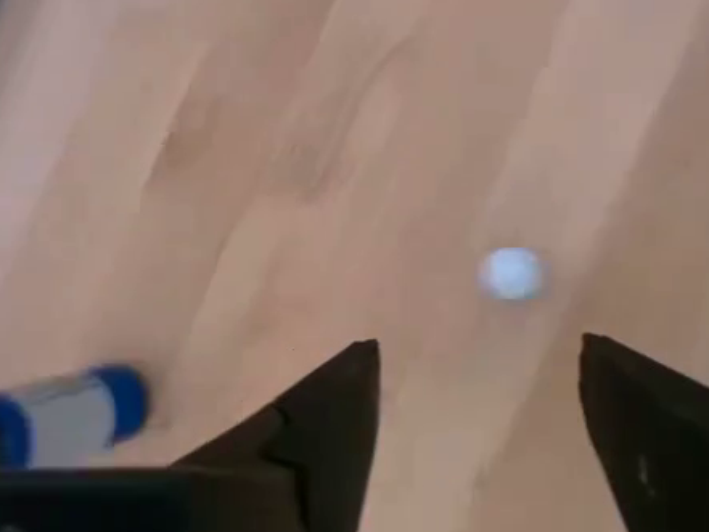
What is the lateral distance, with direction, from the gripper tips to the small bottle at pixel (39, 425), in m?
Left: 0.15 m.

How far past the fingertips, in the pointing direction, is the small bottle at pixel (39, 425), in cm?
Roughly 6 cm.

